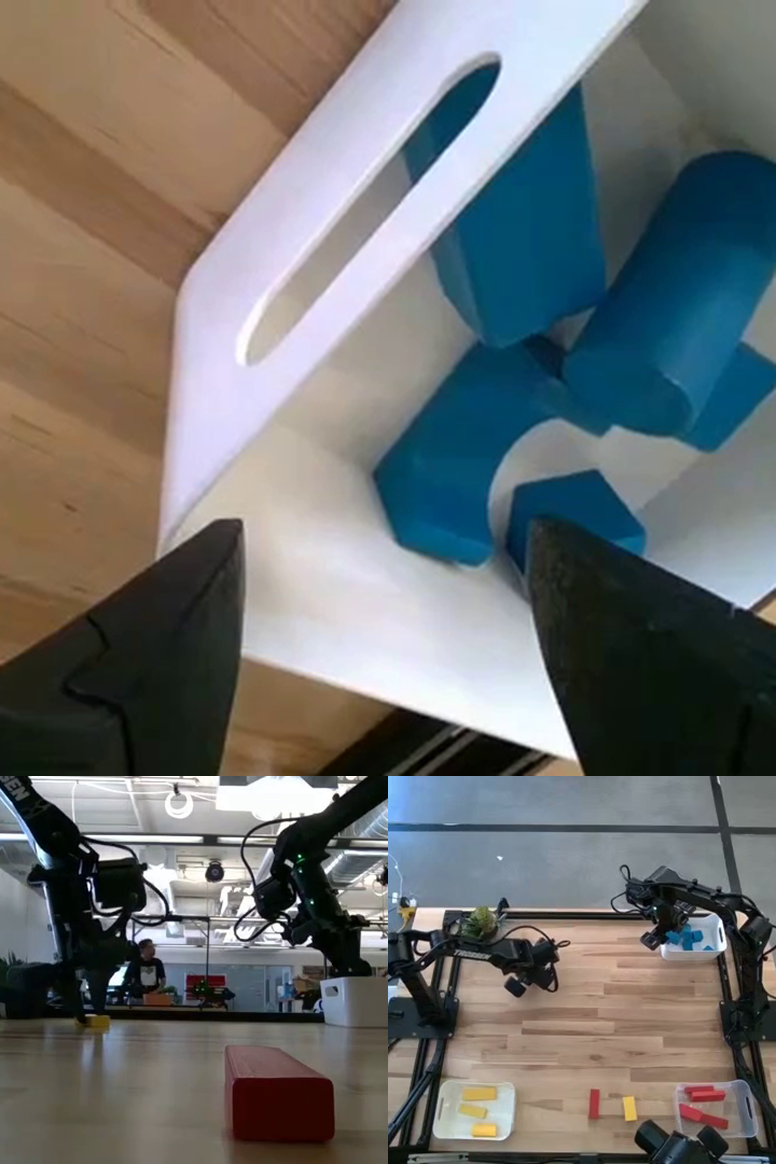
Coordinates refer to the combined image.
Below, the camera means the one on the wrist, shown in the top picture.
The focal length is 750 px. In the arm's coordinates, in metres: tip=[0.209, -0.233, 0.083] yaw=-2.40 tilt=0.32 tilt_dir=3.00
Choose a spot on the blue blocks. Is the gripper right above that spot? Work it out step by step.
Blue blocks: pixel (661, 319)
Going straight down, the gripper lands at: (289, 289)
Gap right in the image ~ 0.073 m
Gap up in the image ~ 0.005 m, after correcting for the viewing angle (in raw pixels, the point is below the landing spot)
Image right, in the arm's axes = (cos(yaw), sin(yaw)) = (cos(-2.40), sin(-2.40)) = (-0.737, -0.675)
Image up, in the arm's axes = (-sin(yaw), cos(yaw)) = (0.675, -0.737)
Move = gap right * image right + gap up * image up = 0.073 * (-0.737, -0.675) + 0.005 * (0.675, -0.737) = (-0.050, -0.053) m
Target = tip + move = (0.209, -0.233) + (-0.050, -0.053) = (0.159, -0.286) m
Length of the move = sqrt((-0.050)**2 + (-0.053)**2) = 0.073 m
Lined up (within 0.02 m)? 0.073 >= 0.02, so no
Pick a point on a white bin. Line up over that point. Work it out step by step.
White bin: pixel (309, 501)
Going straight down, the gripper lands at: (289, 289)
Gap right in the image ~ 0.000 m
Gap up in the image ~ -0.046 m
Image right, in the arm's axes = (cos(yaw), sin(yaw)) = (cos(-2.40), sin(-2.40)) = (-0.737, -0.675)
Image up, in the arm's axes = (-sin(yaw), cos(yaw)) = (0.675, -0.737)
Move = gap right * image right + gap up * image up = 0.000 * (-0.737, -0.675) + (-0.046) * (0.675, -0.737) = (-0.031, 0.034) m
Target = tip + move = (0.209, -0.233) + (-0.031, 0.034) = (0.178, -0.199) m
Length of the move = sqrt((-0.031)**2 + 0.034**2) = 0.046 m
Lined up before moving (within 0.02 m)? 0.046 >= 0.02, so no
